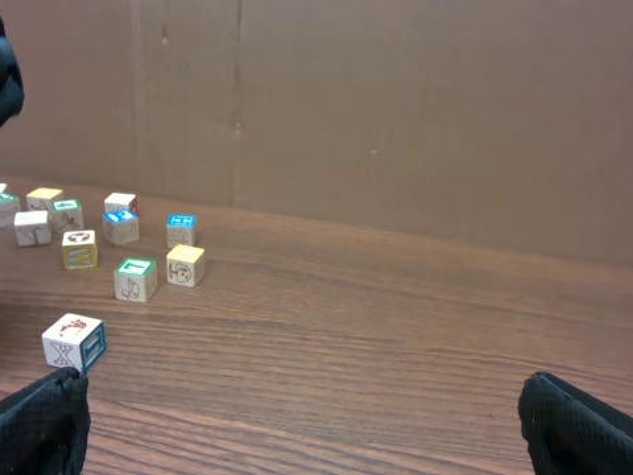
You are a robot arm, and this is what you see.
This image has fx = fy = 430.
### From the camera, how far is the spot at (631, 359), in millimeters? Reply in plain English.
Relative to the camera, the spot at (631, 359) sits at a depth of 424 mm.

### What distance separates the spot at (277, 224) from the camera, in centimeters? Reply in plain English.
The distance from the camera to the spot at (277, 224) is 61.0 cm.

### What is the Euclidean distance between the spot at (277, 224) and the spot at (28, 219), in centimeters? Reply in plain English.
From the spot at (277, 224) to the spot at (28, 219) it is 29.9 cm.

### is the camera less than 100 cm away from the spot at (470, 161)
Yes.

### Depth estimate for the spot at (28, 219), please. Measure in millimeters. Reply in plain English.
The spot at (28, 219) has a depth from the camera of 471 mm.

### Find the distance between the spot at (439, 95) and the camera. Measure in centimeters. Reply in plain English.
The distance from the camera to the spot at (439, 95) is 55.7 cm.

